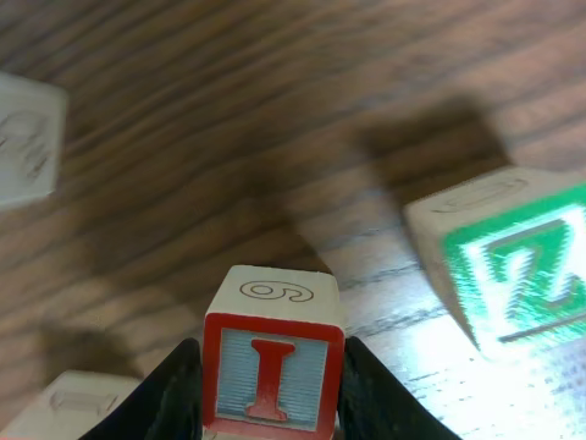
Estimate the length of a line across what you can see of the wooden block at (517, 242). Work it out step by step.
True size ≈ 4.1 cm
Endpoints: (495, 172), (550, 345)
Apparent size = √((550 − 495)² + (345 − 172)²) = 182 px
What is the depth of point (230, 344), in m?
0.085
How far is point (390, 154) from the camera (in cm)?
10.3
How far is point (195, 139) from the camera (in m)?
0.108
